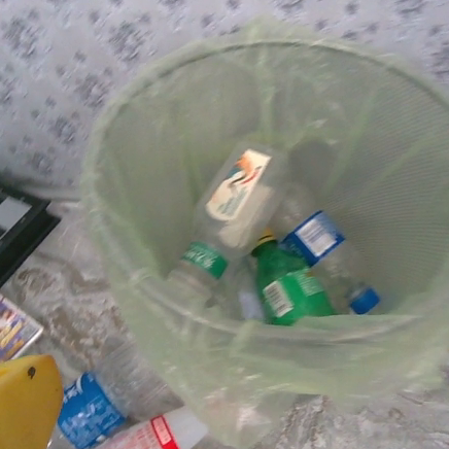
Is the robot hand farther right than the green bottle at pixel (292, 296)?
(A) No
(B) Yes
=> (A) No
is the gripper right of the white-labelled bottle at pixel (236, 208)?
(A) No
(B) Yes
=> (B) Yes
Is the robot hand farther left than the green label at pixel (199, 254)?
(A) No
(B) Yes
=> (A) No
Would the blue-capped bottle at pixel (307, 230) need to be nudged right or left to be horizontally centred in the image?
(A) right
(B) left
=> (B) left
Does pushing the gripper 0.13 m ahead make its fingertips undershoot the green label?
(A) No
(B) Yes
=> (B) Yes
